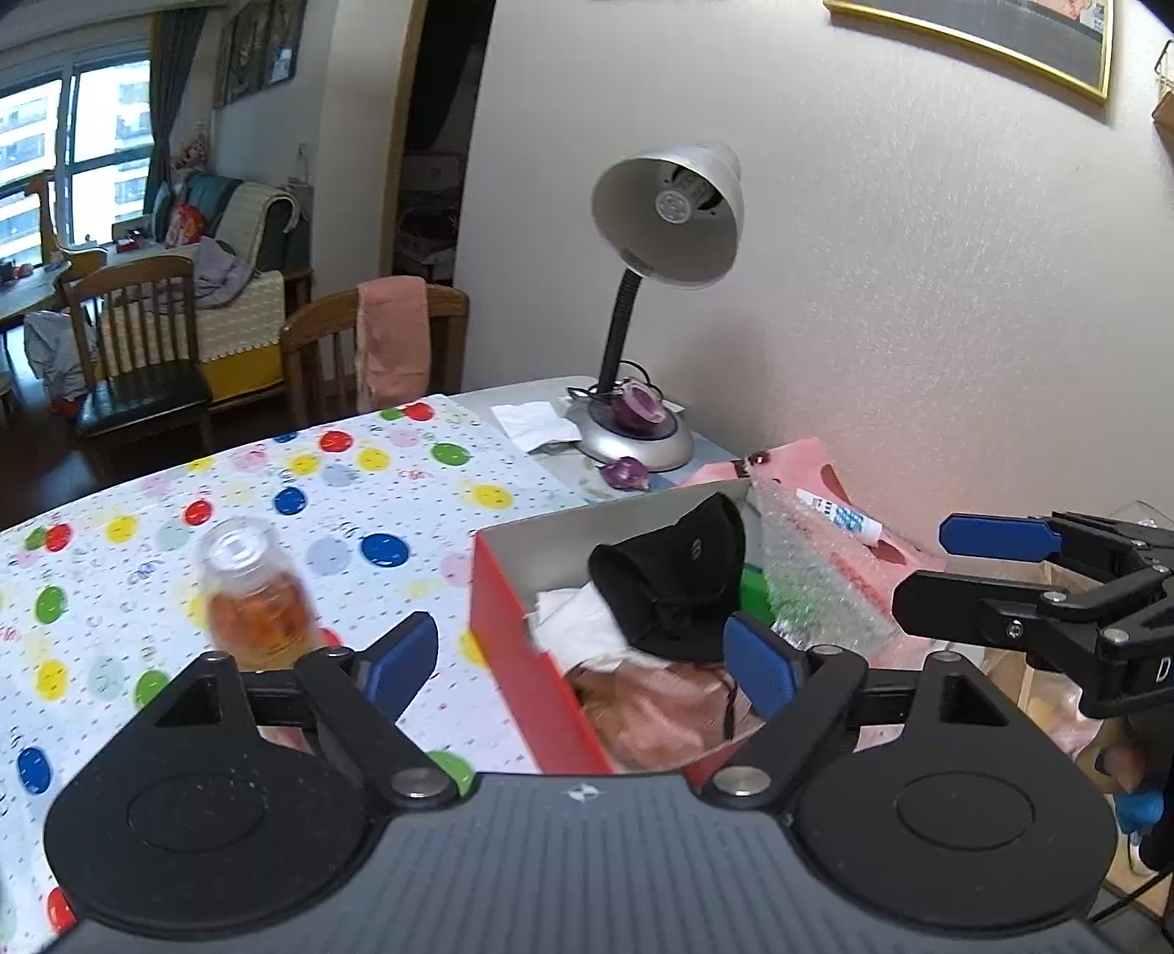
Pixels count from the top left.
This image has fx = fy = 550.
Q1. In comparison with the pink cloth at (393,346), is the black soft pouch positioned left or right in the photo?
A1. Right

Q2. To put the desk lamp where the pink cloth at (393,346) is, should it go right or left in the photo?
A2. Left

Q3. Is the width of the black soft pouch greater than 20 cm? (yes/no)
A3. No

Q4. If the white cloth at (532,425) marks the destination, how far should the pink cloth at (393,346) travel left/right, up/down and forward/back as the camera sees it? Measure in centimetres. Roughly is fine.
A4. Right 33 cm, down 21 cm, back 36 cm

Q5. Should the pink cloth at (393,346) go down or up in the frame in order to reach the black soft pouch?
A5. Down

Q6. When the desk lamp is moved to the black soft pouch, is the motion up or down in the image?
A6. Down

Q7. Which vertical direction in the frame gets the pink cloth at (393,346) over to the red-sided cardboard box at (527,558)?
A7. Down

